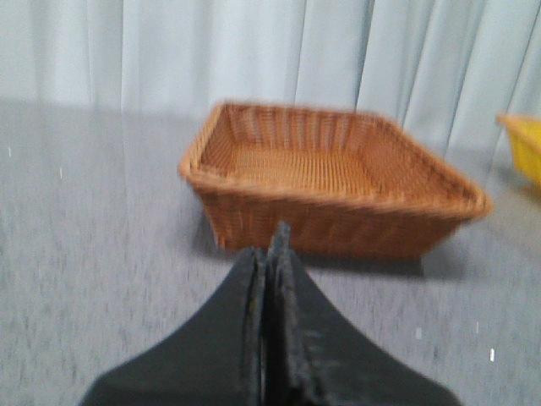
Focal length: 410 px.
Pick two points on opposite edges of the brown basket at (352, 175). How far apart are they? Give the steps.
Real span ≈ 23.5 cm
Edges: (179, 172), (483, 193)
Apparent span = √((483 − 179)² + (193 − 172)²) = 305 px
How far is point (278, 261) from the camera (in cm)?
11.0
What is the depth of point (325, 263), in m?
0.331
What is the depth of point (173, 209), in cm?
39.4
